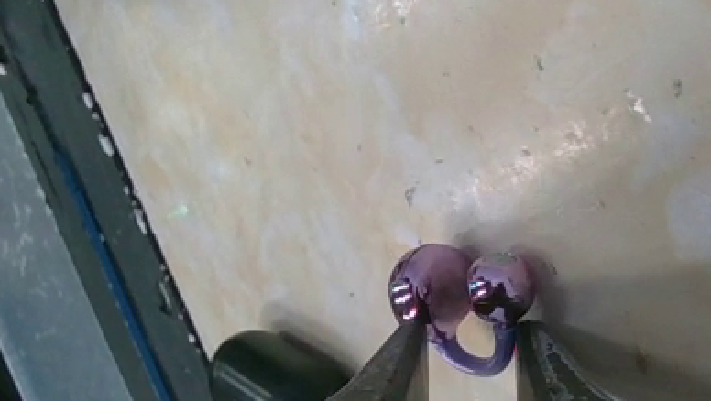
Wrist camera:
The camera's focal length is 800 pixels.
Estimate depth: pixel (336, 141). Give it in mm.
187 millimeters
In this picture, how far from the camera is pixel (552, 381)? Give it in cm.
10.8 centimeters
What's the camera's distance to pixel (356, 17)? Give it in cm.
16.4 centimeters
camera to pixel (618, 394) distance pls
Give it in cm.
13.2 centimeters
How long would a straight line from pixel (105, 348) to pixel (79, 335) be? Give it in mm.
49 millimeters
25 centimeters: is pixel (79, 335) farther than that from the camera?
Yep
